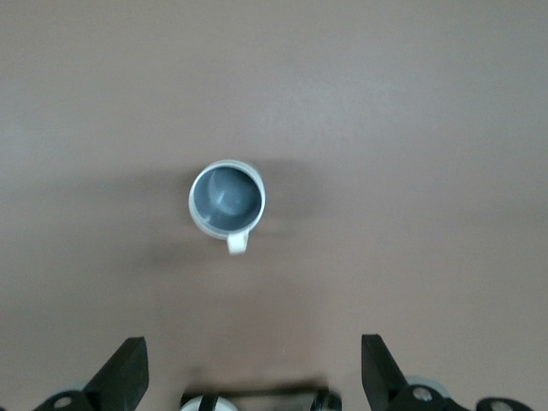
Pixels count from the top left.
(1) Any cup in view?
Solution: yes
